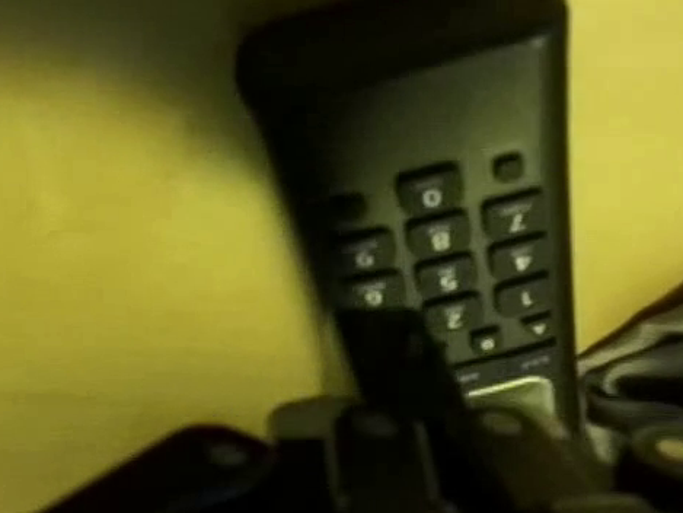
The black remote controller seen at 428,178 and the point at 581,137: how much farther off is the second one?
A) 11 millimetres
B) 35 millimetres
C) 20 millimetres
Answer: B)
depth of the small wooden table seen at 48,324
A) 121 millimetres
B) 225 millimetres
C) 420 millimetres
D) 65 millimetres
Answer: B)
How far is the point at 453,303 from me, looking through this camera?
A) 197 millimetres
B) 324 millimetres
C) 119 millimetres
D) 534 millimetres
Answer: A)
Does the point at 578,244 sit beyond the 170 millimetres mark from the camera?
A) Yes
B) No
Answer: A)
